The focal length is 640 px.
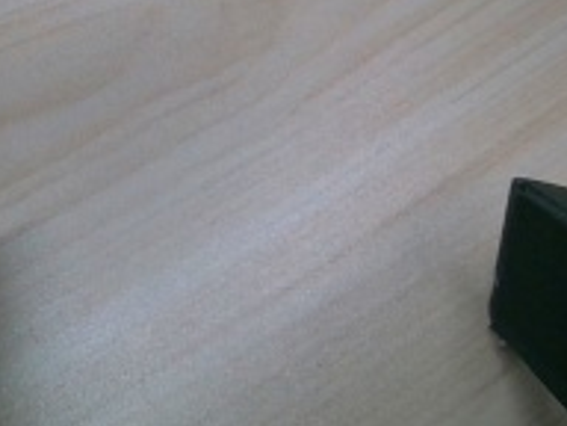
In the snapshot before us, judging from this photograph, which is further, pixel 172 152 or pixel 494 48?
pixel 494 48

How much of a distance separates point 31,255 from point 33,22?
0.050 m

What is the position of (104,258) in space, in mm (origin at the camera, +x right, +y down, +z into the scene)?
(-29, 8, 102)

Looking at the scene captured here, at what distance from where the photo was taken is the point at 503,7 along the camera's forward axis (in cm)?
13.9

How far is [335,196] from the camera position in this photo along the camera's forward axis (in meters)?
0.114

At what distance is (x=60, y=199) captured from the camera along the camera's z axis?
10.5 cm

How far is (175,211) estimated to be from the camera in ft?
0.354

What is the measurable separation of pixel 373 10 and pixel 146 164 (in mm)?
58

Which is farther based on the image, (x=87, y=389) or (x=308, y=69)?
(x=308, y=69)

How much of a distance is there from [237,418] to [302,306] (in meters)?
0.020

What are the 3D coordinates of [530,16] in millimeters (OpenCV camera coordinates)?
(49, -40, 139)

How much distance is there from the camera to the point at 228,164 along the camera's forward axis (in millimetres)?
114

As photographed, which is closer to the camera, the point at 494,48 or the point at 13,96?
the point at 13,96

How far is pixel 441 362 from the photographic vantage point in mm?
105

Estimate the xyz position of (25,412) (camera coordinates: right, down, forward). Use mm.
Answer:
(-38, 29, 91)

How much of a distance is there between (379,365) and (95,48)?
7.6 centimetres

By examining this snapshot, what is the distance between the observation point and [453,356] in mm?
106

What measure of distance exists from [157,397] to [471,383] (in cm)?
4.7

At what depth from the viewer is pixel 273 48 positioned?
126mm

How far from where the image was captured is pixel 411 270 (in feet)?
0.363

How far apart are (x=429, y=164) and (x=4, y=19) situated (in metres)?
0.086
